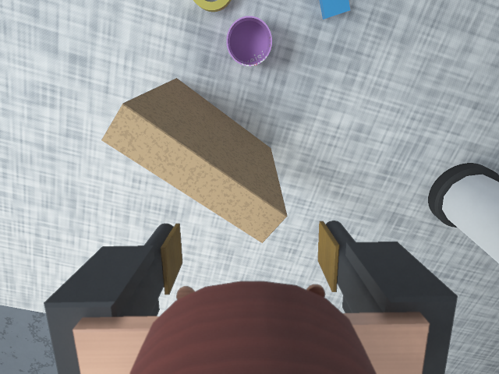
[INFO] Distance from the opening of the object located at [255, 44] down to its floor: 42 millimeters
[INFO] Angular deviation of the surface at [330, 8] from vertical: 90 deg
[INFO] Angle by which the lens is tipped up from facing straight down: 24 deg
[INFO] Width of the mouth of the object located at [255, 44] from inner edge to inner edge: 43 millimeters
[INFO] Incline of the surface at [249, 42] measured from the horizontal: 0 deg
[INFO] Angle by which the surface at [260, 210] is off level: 0 deg
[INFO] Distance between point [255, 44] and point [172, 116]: 160 millimeters
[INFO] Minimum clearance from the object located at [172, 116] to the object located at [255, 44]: 59 millimeters
